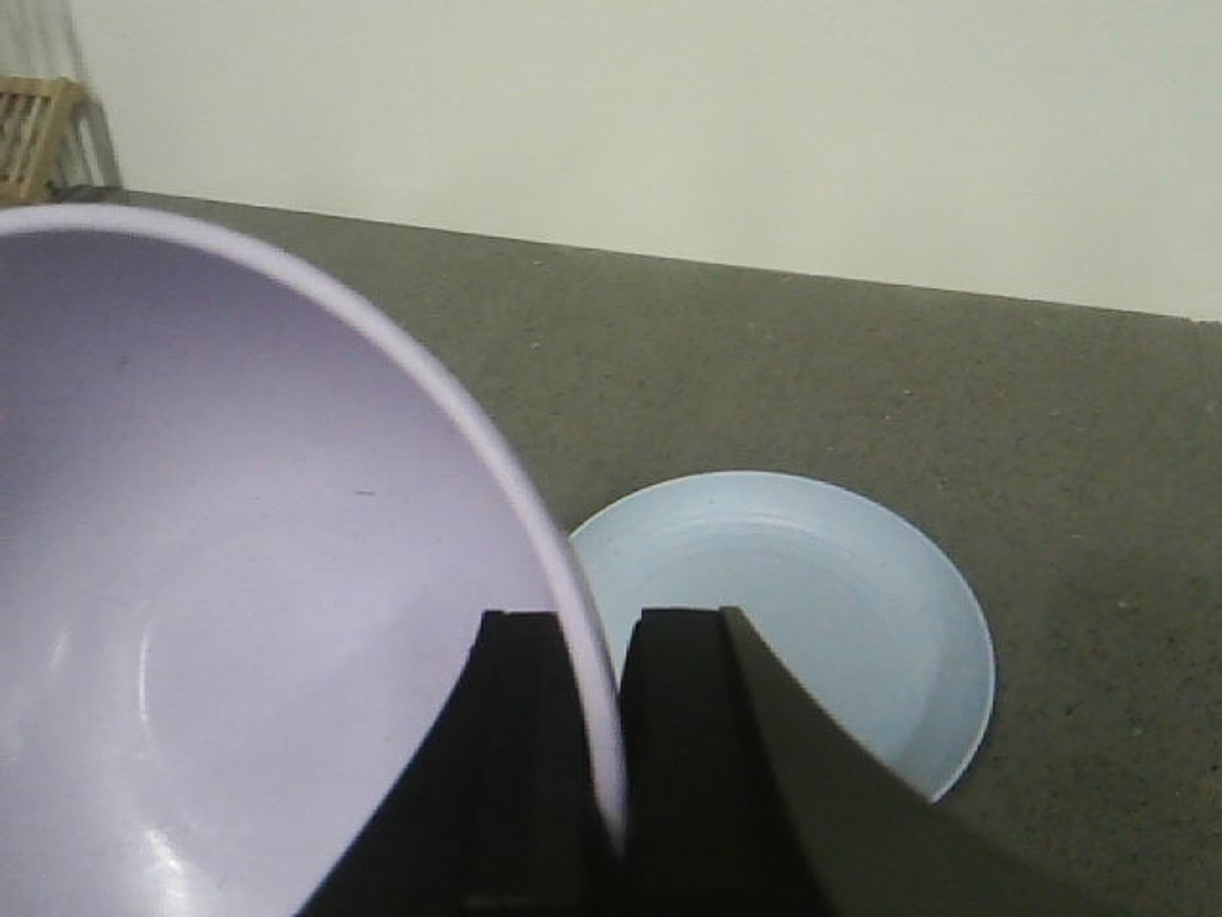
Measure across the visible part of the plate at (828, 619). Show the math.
Real size ≈ 21.2 cm
Edges: (586, 521), (993, 686)
Size in pixels = √((993 - 586)² + (686 - 521)²) = 439 px
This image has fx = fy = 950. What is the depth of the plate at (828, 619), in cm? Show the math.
Depth = focal length · real size / size in pixels = 950 · 21.2 / 439 = 45.9 cm
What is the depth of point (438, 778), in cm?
8.1
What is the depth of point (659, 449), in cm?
60.8
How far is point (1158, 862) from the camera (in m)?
0.389
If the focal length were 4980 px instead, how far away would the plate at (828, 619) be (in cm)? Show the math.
Depth = focal length · real size / size in pixels = 4980 · 21.2 / 439 = 240.5 cm
